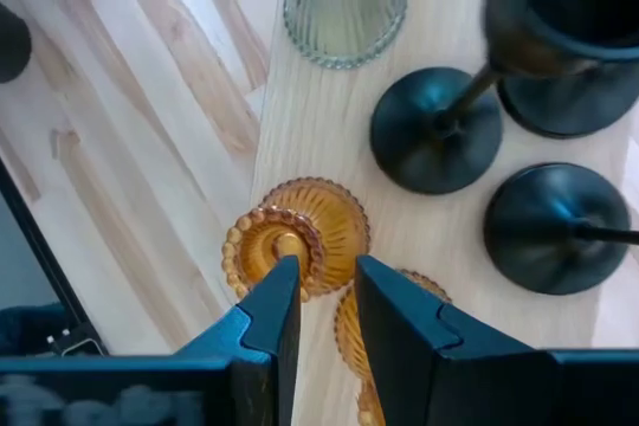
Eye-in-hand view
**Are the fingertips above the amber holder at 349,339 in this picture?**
yes

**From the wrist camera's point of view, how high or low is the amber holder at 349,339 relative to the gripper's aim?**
3.2 inches down

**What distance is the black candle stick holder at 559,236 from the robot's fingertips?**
5.3 inches

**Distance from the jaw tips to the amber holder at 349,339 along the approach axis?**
3.0 inches

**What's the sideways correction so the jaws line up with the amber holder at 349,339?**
0.6 inches to the right

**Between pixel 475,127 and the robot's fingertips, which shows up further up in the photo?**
pixel 475,127

